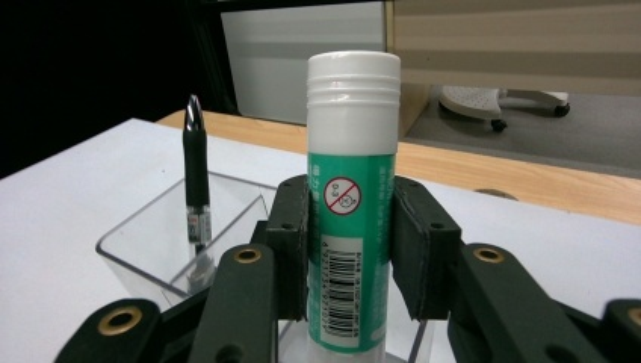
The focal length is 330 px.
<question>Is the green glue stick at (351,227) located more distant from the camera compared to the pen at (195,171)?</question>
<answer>No.</answer>
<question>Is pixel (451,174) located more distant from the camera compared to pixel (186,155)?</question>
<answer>Yes.</answer>
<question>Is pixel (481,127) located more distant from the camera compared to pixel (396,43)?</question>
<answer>Yes.</answer>
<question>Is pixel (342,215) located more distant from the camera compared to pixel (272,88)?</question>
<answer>No.</answer>
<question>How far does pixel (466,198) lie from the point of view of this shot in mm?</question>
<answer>That's 280 mm.</answer>
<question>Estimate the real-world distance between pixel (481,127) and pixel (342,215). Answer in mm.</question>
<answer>About 1734 mm apart.</answer>
